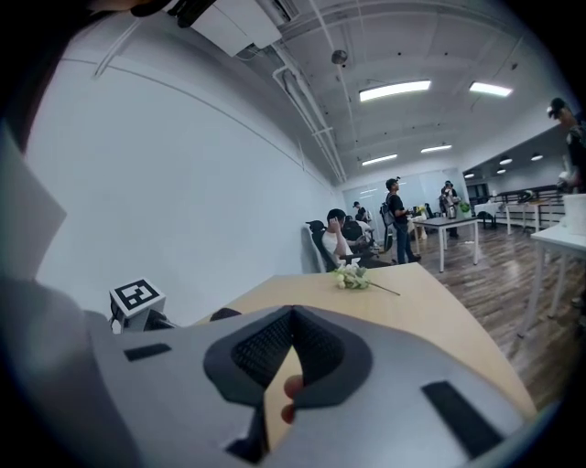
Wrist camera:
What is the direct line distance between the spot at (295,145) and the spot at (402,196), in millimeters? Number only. 4044
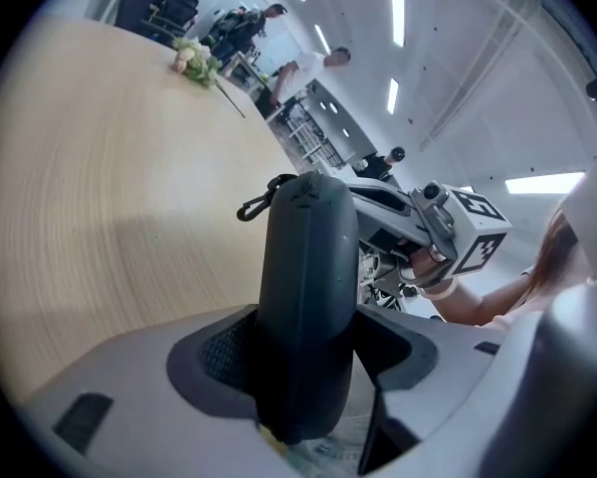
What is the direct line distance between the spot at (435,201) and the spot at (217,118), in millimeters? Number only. 459
